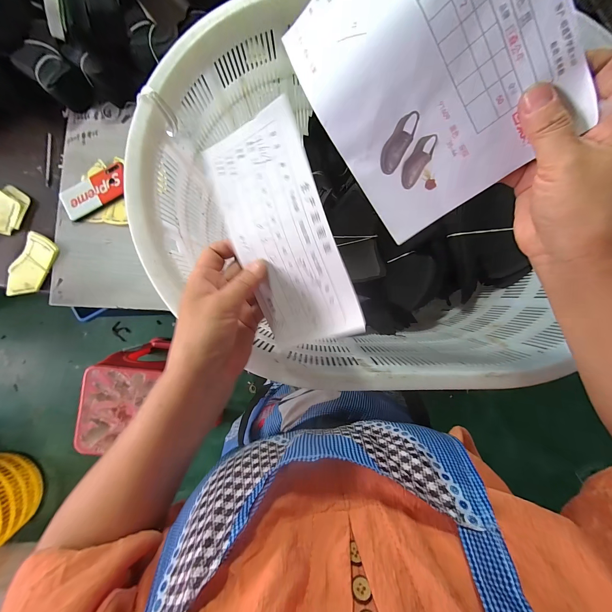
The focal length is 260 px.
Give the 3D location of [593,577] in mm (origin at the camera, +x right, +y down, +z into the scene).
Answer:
(157, 148, 144)

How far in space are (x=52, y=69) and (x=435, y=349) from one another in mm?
916

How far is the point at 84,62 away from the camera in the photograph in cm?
55.4

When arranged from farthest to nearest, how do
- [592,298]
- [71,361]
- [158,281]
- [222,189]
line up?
[71,361] > [158,281] > [222,189] > [592,298]

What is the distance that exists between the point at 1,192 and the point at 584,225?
0.996m

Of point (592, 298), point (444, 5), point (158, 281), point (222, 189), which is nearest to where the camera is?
point (444, 5)

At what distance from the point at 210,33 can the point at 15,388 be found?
1819mm

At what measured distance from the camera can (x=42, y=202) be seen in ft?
2.008

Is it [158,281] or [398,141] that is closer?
[398,141]

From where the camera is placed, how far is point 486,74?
0.179 m

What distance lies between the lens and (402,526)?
0.556 ft

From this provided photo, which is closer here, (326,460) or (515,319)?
(326,460)

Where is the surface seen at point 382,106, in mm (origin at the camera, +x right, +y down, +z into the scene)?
(58, -152, 201)

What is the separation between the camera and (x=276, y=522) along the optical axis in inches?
6.89

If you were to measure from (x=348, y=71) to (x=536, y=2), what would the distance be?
11.2 cm

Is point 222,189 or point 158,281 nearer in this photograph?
point 222,189

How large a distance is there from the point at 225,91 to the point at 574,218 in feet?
1.379

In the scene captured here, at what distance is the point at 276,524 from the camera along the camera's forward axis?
17.5 centimetres

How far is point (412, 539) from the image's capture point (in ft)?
0.536

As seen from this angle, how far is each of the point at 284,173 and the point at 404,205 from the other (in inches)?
4.25

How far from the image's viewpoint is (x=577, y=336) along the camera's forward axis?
0.717ft

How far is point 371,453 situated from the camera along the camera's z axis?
19.1 cm

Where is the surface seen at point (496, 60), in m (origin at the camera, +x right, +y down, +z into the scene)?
(0.126, -0.162, 0.174)
